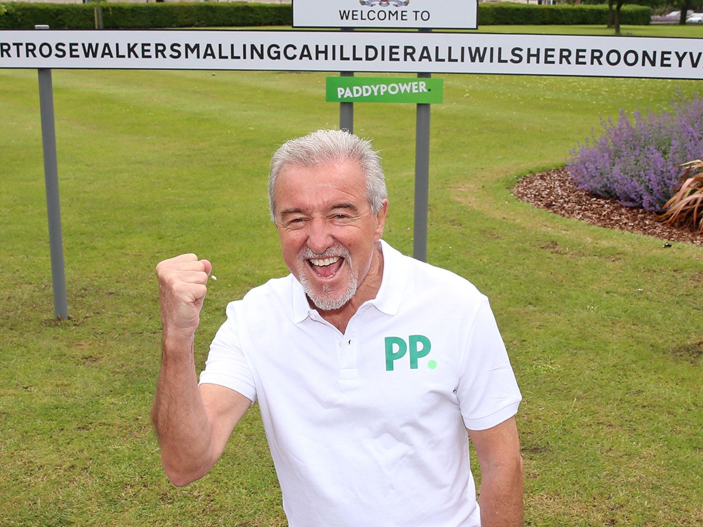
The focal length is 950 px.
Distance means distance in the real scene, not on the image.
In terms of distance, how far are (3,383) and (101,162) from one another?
8.06 metres

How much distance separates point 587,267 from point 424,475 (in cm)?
596

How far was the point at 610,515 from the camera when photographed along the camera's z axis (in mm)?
4055

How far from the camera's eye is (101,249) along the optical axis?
8.50m

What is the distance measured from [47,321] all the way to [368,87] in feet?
9.76

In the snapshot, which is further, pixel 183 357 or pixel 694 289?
pixel 694 289

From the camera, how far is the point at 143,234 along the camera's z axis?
29.7 feet

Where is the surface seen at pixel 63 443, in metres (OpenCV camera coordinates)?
(-1.44, 0.90, 4.71)

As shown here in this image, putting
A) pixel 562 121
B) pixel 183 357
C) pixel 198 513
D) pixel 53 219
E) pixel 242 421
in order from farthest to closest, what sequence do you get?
pixel 562 121, pixel 53 219, pixel 242 421, pixel 198 513, pixel 183 357

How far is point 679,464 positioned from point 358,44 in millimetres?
2655

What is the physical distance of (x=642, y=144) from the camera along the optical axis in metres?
10.4

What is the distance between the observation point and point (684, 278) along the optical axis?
297 inches

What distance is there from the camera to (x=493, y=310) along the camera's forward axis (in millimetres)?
6872

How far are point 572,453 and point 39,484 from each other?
2.50 meters

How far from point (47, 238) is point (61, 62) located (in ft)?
12.9

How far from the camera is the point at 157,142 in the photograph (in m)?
14.9

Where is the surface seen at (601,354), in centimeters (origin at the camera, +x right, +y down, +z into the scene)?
(154, 56, 590)

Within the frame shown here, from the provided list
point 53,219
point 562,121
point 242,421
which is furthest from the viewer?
point 562,121

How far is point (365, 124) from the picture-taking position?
1684 centimetres

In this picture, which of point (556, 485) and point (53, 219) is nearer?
point (556, 485)

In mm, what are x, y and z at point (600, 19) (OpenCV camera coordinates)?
(19612, -19215, 74591)

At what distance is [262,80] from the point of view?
82.4 feet
